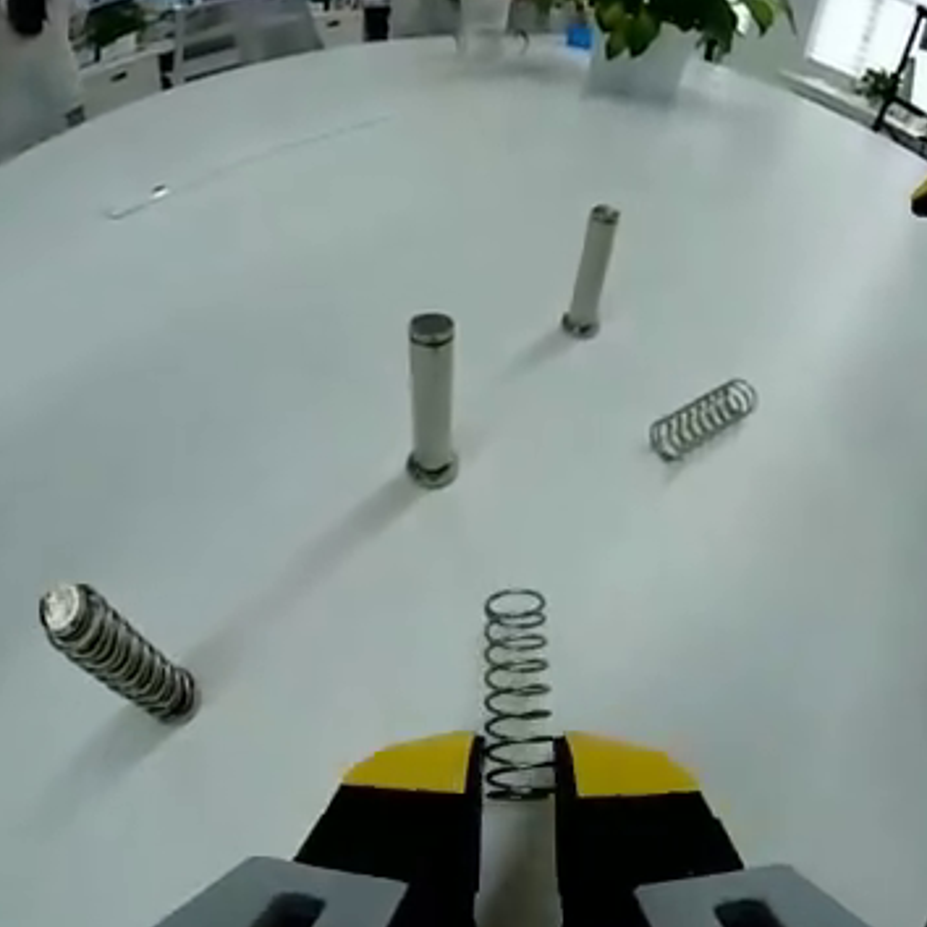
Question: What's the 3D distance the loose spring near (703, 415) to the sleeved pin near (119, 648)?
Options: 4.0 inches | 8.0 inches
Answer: 8.0 inches

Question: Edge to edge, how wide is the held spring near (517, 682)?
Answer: 0.7 inches

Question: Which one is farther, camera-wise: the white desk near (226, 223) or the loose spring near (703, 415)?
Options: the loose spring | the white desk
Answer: the white desk

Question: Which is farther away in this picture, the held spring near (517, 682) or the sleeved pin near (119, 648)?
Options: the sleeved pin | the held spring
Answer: the held spring

